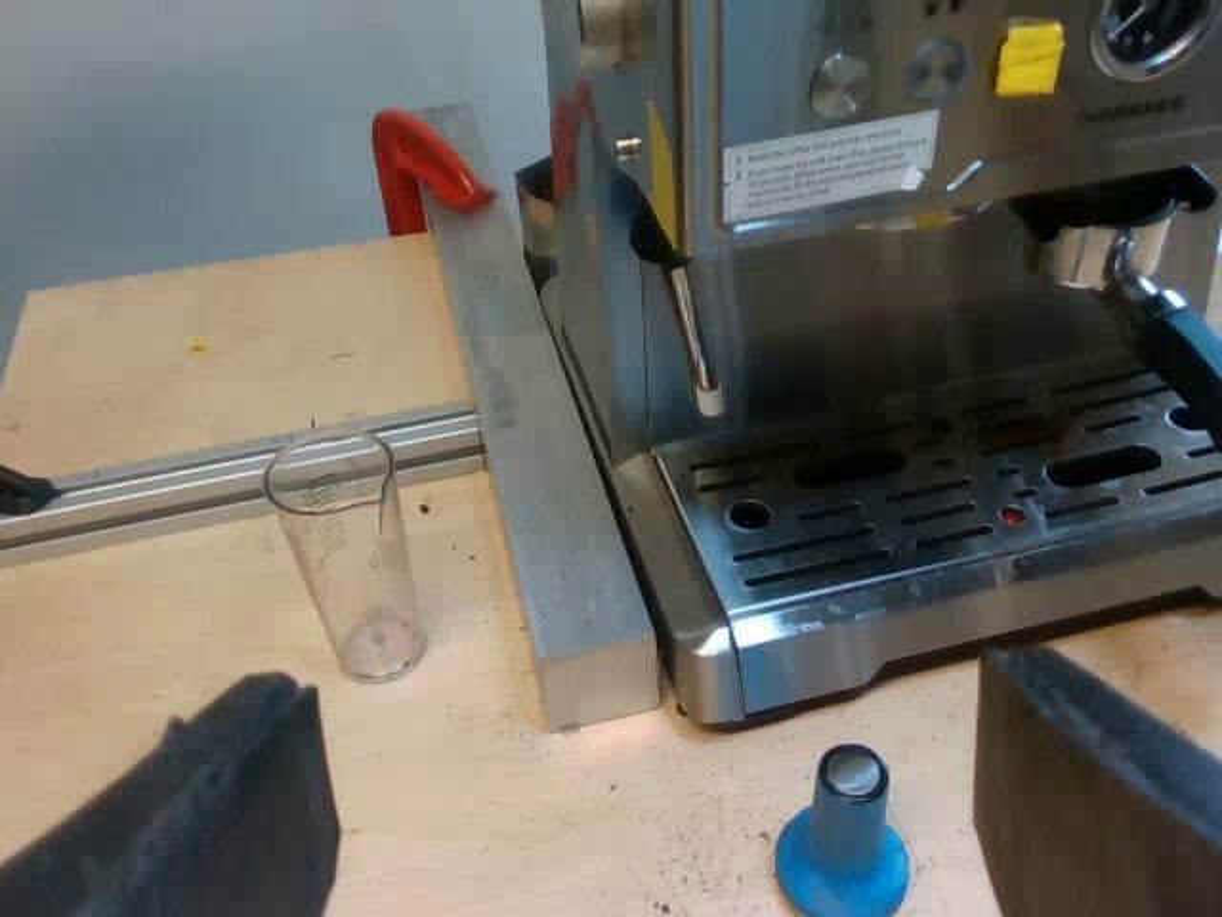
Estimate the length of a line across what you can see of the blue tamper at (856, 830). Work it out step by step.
Real size ~ 4.4 cm
Endpoints: (781, 830), (898, 830)
Apparent size = 898 - 781 = 117 px
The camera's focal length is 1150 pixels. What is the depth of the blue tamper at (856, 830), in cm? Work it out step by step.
Distance = focal length * real size / apparent size = 1150 * 4.4 / 117 = 43.2 cm
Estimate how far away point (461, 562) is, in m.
0.58
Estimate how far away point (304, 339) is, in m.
0.73
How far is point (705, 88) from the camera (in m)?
0.33
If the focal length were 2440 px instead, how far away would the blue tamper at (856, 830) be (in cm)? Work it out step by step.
Distance = focal length * real size / apparent size = 2440 * 4.4 / 117 = 91.8 cm
